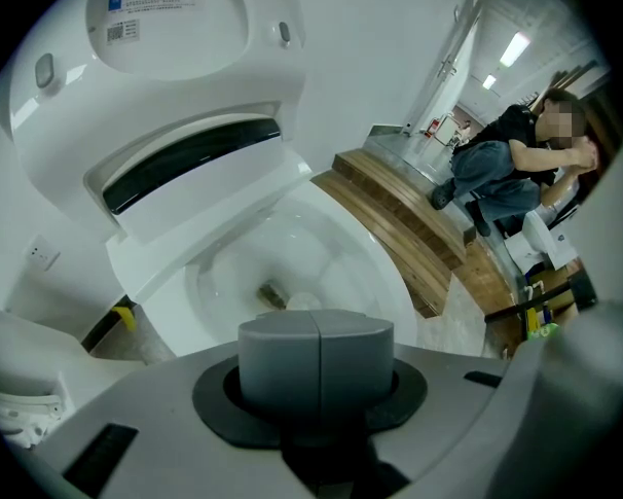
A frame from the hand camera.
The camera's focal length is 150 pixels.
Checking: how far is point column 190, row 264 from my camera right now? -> 8.2 inches
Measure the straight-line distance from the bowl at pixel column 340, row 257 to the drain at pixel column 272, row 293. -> 10.2 inches
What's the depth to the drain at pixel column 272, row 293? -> 18.8 inches
